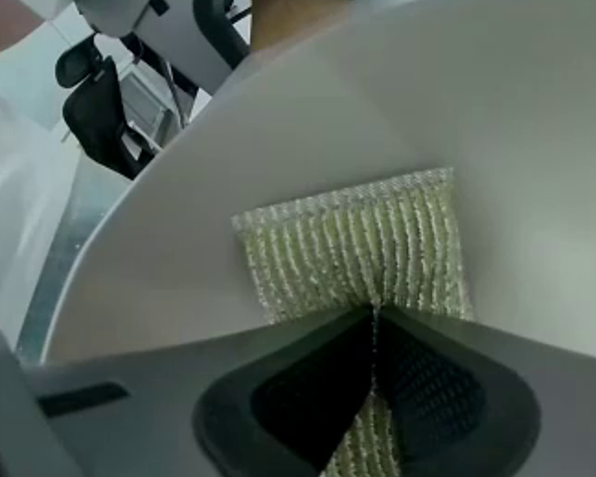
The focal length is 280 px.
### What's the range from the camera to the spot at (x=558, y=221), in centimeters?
8.5

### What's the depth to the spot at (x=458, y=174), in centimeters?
10.7

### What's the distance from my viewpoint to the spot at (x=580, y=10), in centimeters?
4.1

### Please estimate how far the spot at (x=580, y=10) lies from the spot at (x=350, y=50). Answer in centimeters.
9.1

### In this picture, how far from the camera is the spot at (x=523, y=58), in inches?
2.5

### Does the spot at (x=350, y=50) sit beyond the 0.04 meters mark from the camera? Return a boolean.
true

